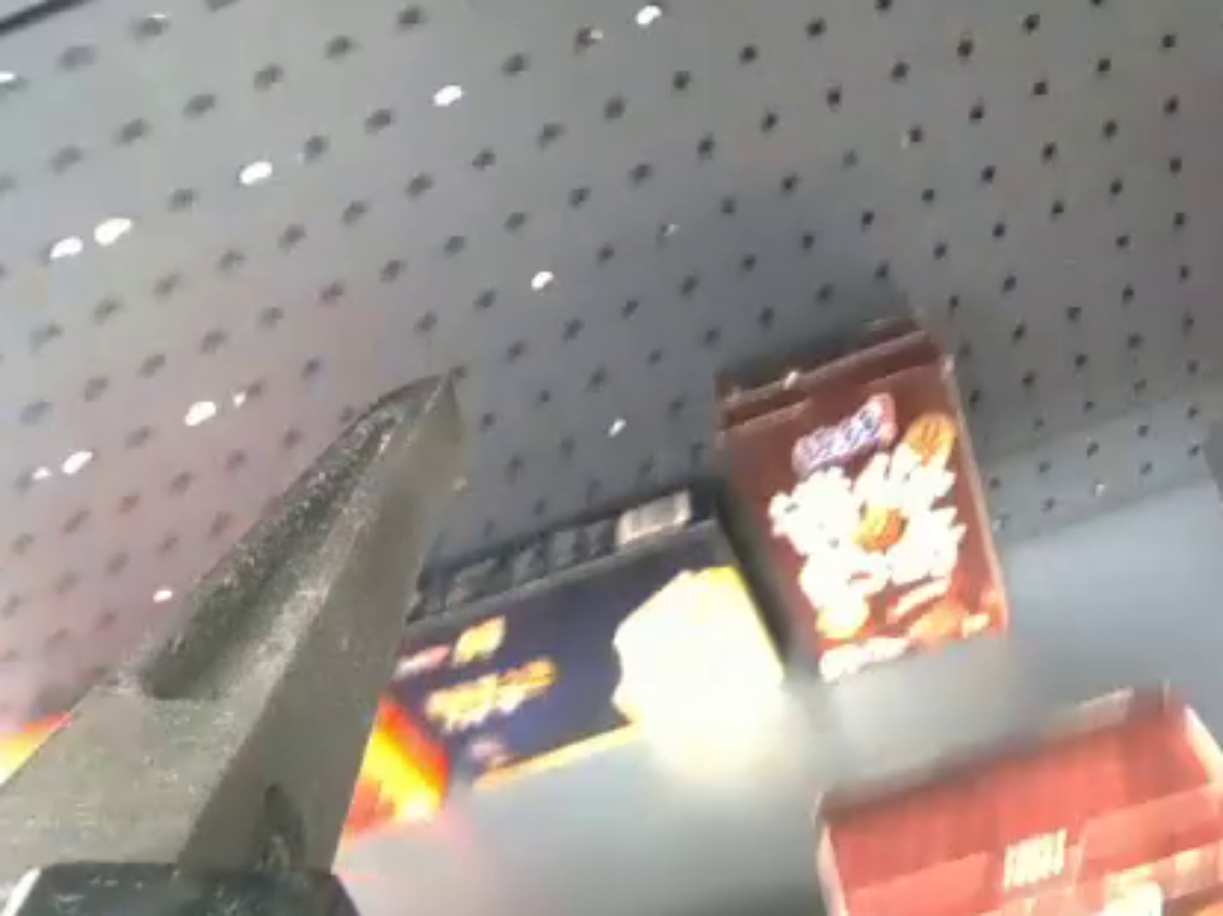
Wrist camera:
Q1. Seen from the wrist camera, is moving the pegboard seen at [240, 175] toward the brown box seen at [846, 429] a move to the right or to the left?
A1. right

Q2. Should the brown box seen at [846, 429] go down or up in the frame in order to reach the pegboard seen at [240, 175]?
A2. up

Q3. Is the width of the brown box seen at [846, 429] small enough for fingers that open to 0.2m?
A3. yes

